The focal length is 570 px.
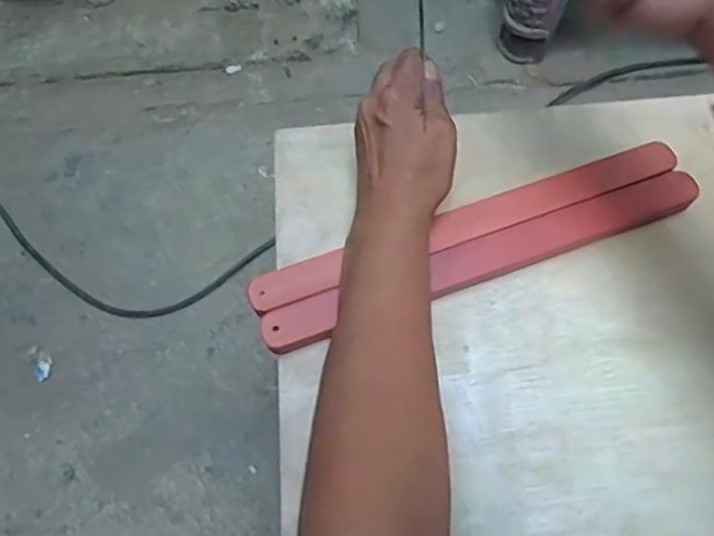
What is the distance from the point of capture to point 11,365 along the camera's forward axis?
0.71 metres

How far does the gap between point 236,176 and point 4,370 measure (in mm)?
384

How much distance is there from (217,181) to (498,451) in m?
0.59

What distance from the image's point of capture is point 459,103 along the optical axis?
84.4 cm

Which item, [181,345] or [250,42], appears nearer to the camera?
[181,345]

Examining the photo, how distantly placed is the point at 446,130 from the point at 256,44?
63.7 centimetres

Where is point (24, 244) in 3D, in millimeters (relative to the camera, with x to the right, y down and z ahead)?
(-459, -32, 783)

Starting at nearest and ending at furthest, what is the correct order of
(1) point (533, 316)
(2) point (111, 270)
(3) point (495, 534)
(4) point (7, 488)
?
(3) point (495, 534), (1) point (533, 316), (4) point (7, 488), (2) point (111, 270)

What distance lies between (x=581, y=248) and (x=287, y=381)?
8.44 inches

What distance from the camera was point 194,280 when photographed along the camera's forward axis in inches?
29.22

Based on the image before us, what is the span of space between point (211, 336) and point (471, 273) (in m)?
0.43

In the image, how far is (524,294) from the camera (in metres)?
0.38

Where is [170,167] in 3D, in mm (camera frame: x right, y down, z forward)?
(-267, -145, 814)

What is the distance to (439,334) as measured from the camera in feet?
1.21

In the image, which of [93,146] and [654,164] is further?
[93,146]

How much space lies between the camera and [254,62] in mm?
884

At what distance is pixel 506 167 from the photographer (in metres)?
0.43

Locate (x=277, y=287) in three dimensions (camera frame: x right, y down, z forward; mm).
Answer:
(-52, 13, 369)

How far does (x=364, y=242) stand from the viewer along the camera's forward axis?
34.1 centimetres

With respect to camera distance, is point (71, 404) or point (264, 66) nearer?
point (71, 404)

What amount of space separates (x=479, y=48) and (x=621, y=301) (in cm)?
62.9

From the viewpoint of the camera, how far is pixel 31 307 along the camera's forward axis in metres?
0.74

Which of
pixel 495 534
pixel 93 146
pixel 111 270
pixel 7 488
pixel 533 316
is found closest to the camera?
pixel 495 534
